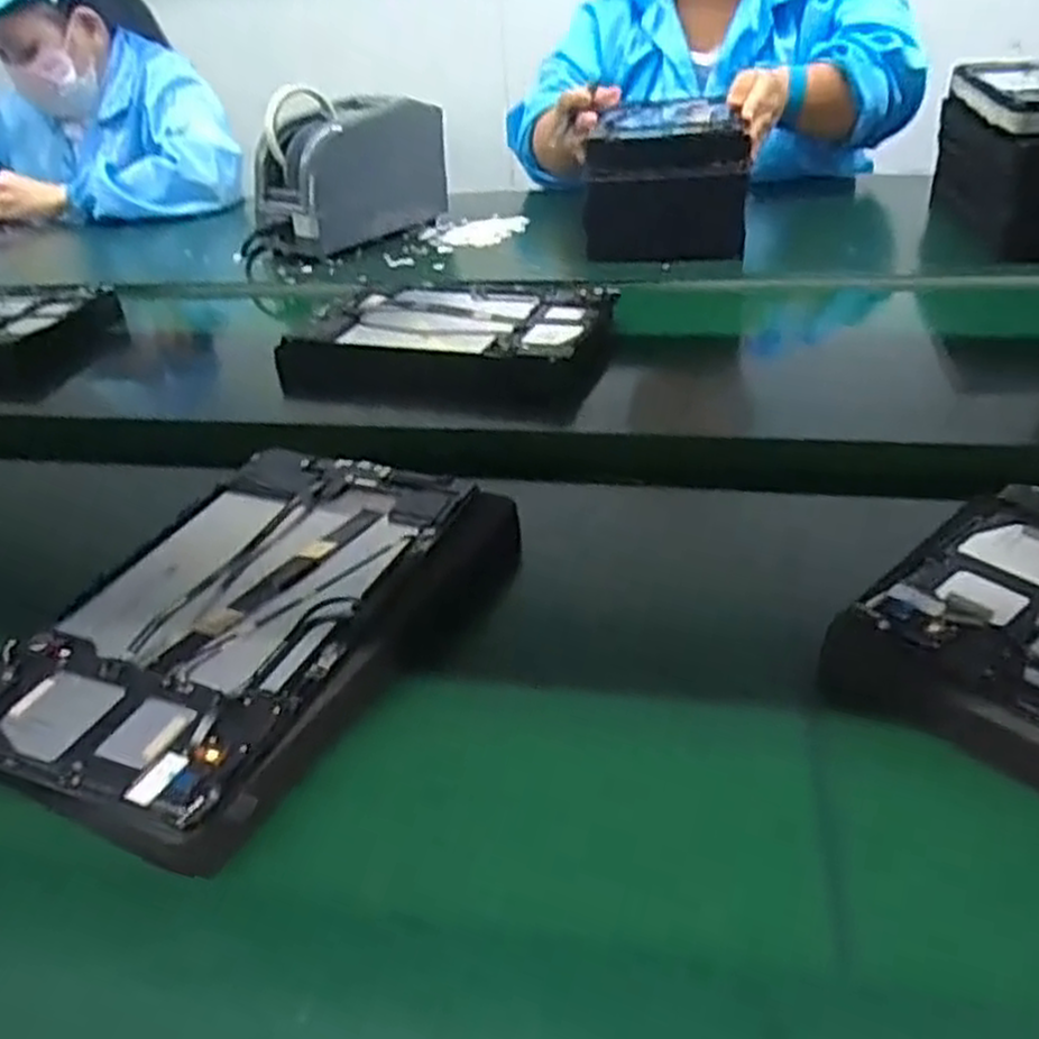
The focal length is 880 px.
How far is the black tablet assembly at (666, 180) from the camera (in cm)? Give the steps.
Edge pixels: (584, 180), (748, 180)
Actual size: about 17.5 cm
Size in pixels = 748 - 584 = 164 px
Distance = focal length * actual size / size in pixels = 880 * 17.5 / 164 = 93.9 cm
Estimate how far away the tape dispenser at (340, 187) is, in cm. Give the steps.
Edge pixels: (254, 176), (446, 176)
Actual size: about 22.0 cm
Size in pixels = 446 - 254 = 192 px
Distance = focal length * actual size / size in pixels = 880 * 22.0 / 192 = 100.8 cm
